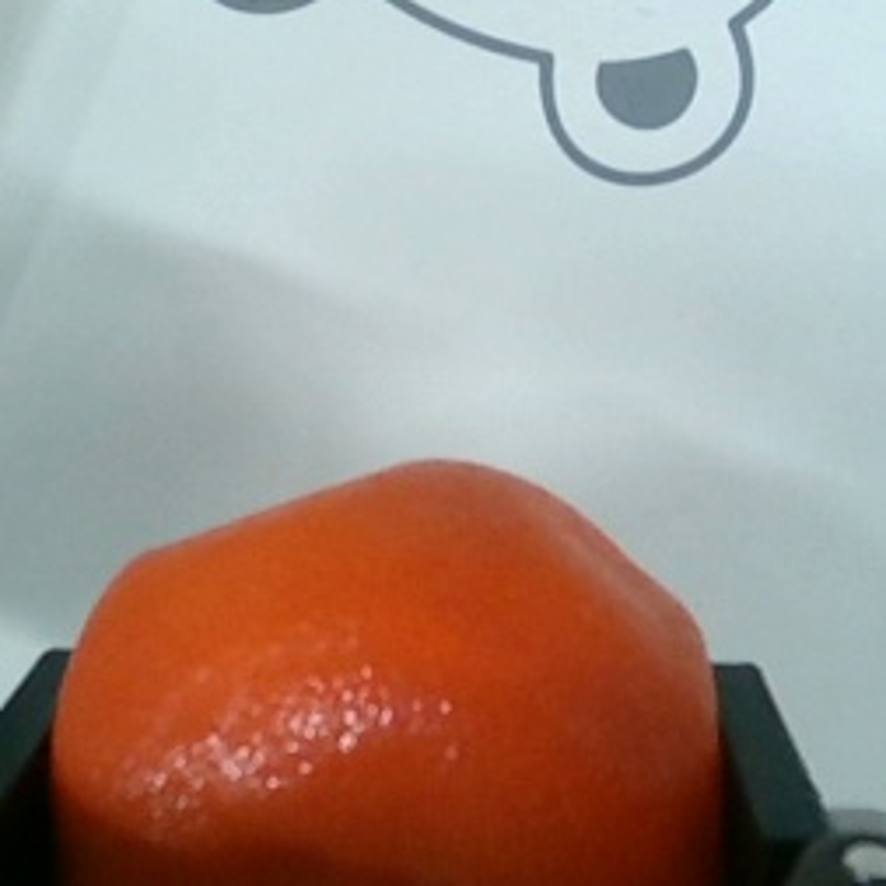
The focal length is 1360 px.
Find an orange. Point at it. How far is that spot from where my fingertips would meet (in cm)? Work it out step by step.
Where the fingertips would meet: pixel (402, 763), depth ≈ 16.4 cm
Orange: pixel (386, 775), depth ≈ 12.2 cm
Ahead = object depth - fingertip depth = 12.2 - 16.4 = -4.2 cm
Right of the fingertips ≈ 0.1 cm
Down from the fingertips ≈ -1.5 cm
Straight-line distance = √(ahead² + right² + down²) = √((-4.2)² + 0.1² + (-1.5)²) = 4.5 cm
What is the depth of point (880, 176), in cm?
23.1
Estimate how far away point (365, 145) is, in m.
0.226
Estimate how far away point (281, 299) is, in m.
0.231
